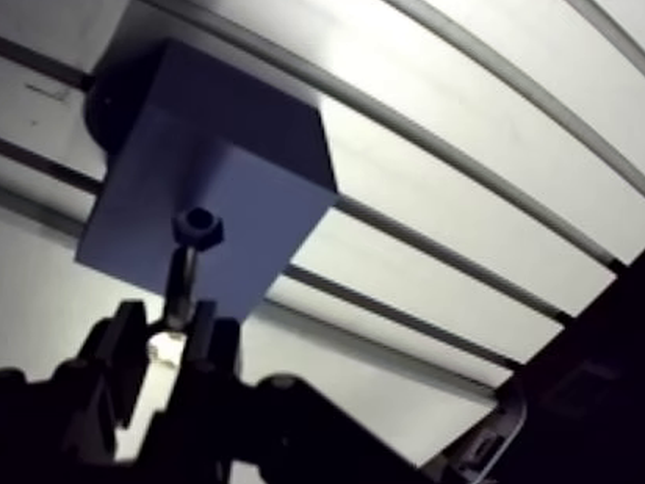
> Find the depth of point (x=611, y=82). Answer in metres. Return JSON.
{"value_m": 0.268}
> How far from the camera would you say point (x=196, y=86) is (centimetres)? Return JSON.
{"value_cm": 21.3}
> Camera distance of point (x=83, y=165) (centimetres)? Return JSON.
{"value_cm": 26.9}
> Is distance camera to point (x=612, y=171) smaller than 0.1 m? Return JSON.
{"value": false}
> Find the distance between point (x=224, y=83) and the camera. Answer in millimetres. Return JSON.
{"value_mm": 228}
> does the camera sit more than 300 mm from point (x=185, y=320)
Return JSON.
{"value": false}
